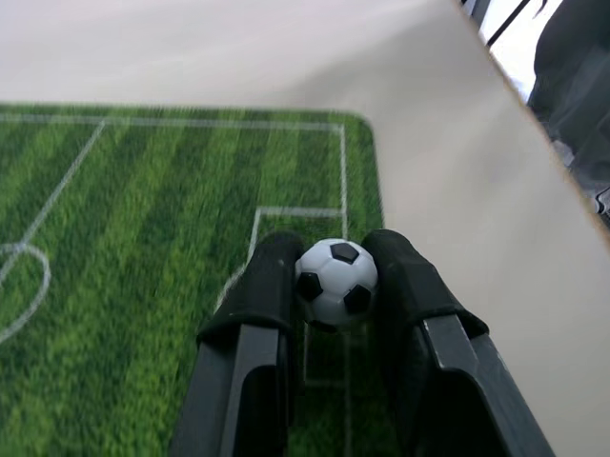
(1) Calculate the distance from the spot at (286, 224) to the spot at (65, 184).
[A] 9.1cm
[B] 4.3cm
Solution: A
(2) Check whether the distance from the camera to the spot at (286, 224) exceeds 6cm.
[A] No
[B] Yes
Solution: B
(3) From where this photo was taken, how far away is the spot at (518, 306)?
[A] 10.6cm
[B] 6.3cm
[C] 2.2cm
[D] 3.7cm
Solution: A
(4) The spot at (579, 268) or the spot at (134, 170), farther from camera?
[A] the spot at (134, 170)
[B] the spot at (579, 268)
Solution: A
